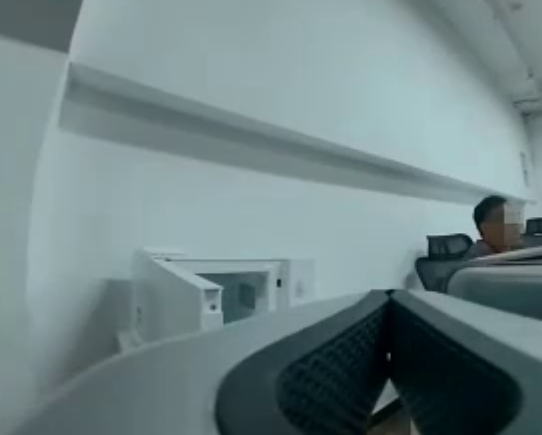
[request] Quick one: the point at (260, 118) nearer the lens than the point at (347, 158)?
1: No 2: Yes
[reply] 2
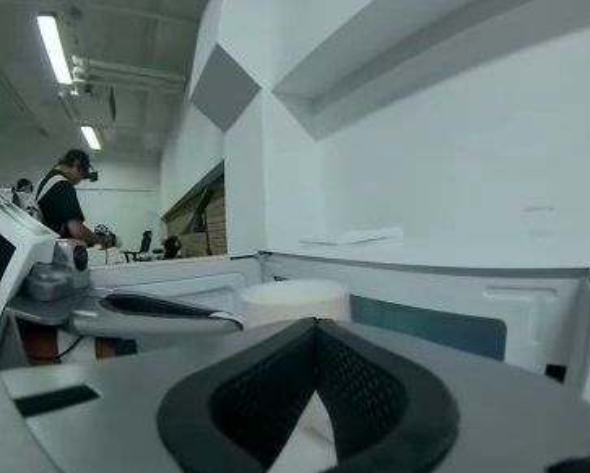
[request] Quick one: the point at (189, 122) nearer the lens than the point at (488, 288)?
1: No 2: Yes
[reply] 1
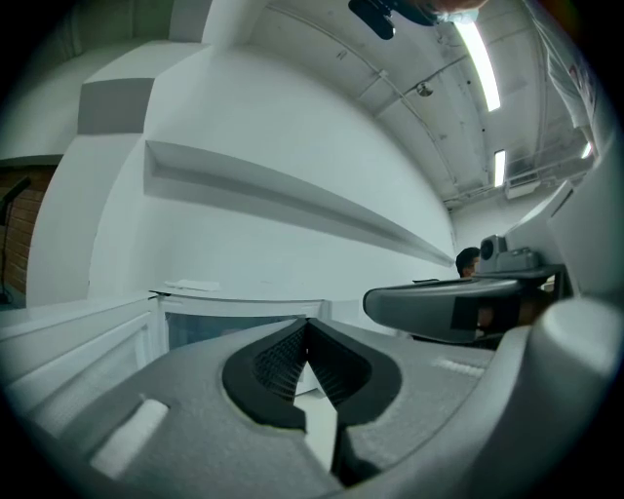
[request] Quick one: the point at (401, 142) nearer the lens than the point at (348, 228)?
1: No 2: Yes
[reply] 1
